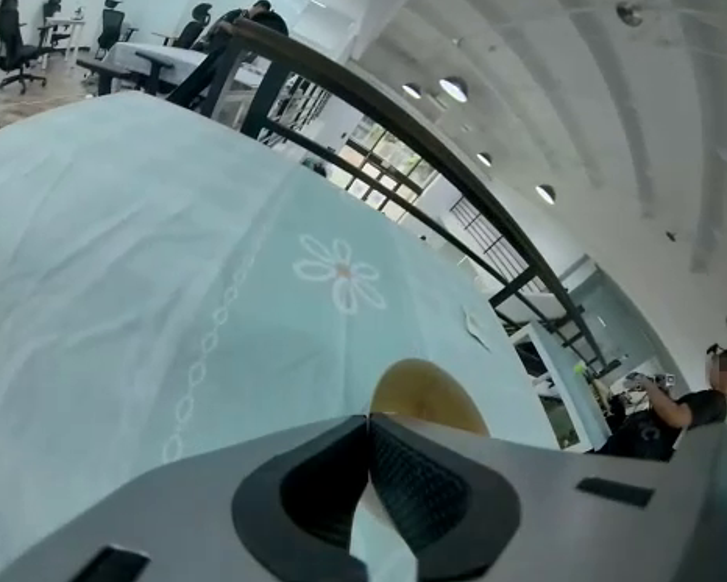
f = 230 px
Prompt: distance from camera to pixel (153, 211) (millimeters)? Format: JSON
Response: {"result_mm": 201}

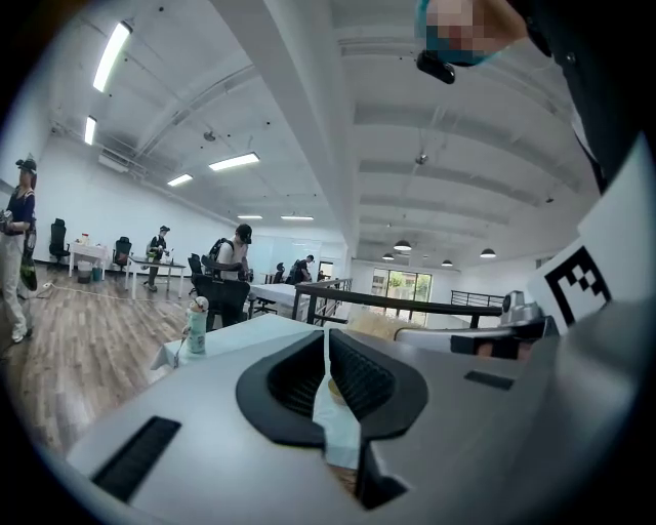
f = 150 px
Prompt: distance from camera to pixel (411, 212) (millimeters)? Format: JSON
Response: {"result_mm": 4585}

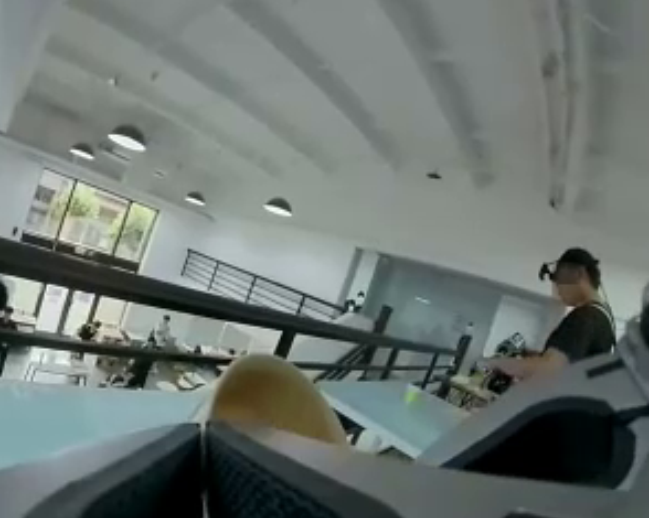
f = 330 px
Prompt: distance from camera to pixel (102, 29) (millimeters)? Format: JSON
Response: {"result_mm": 3134}

